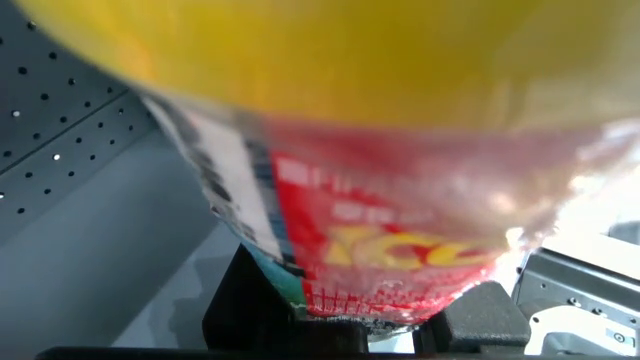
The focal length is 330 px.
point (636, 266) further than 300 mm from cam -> Yes.
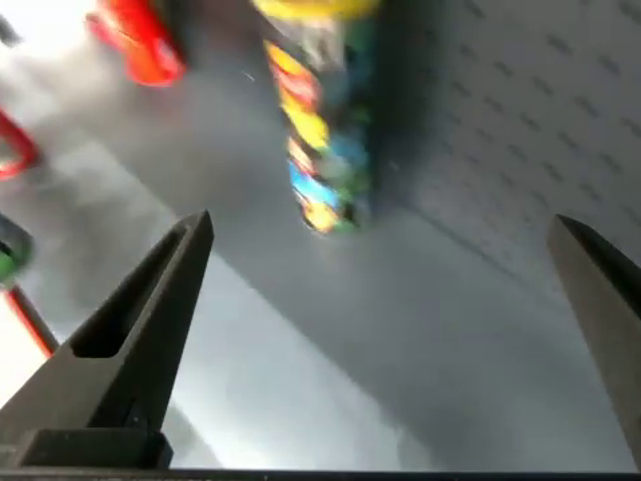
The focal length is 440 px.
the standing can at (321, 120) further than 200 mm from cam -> Yes.
